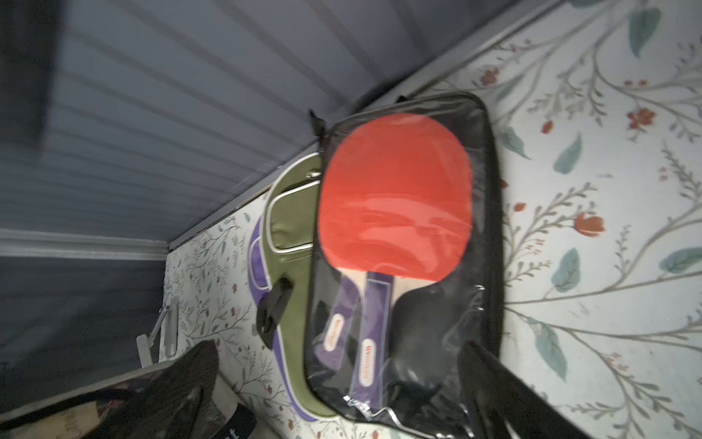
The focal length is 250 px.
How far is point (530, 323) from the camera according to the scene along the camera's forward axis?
0.190 m

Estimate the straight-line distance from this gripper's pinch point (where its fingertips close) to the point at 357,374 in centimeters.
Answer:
15.4

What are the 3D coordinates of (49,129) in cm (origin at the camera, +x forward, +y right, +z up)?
(31.6, -37.6, 10.3)

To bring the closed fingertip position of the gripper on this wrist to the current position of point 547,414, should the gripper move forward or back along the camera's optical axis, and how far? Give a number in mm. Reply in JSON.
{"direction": "back", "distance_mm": 35}

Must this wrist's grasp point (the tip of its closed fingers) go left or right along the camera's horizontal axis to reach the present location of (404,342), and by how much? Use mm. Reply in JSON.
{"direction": "right", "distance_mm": 52}

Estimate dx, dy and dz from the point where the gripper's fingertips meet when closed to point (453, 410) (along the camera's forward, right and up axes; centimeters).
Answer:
(8.1, 8.0, -7.9)

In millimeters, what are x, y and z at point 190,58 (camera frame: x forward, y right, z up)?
(253, -155, 151)

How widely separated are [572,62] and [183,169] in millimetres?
525

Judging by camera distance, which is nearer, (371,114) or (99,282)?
(371,114)

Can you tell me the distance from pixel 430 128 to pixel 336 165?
3.98 inches

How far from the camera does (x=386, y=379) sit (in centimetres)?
20.9

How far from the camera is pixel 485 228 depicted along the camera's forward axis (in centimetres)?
19.5

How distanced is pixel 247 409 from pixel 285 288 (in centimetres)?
18.5

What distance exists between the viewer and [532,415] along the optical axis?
0.198ft

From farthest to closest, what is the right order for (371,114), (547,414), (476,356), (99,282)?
(99,282), (371,114), (476,356), (547,414)

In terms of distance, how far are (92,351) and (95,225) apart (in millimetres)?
299

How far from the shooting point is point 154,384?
71mm

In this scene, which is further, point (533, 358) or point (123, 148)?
point (123, 148)

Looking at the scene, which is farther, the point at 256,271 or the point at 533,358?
the point at 256,271

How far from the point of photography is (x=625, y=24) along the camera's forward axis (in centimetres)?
18.2

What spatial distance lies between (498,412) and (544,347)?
15.2 cm

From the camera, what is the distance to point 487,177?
20.1 centimetres

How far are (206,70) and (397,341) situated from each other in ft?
1.043

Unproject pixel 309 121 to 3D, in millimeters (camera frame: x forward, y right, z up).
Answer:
(362, -47, 129)

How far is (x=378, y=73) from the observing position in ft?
0.981

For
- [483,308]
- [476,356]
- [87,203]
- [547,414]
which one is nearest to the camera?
[547,414]

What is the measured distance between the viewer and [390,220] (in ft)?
0.753
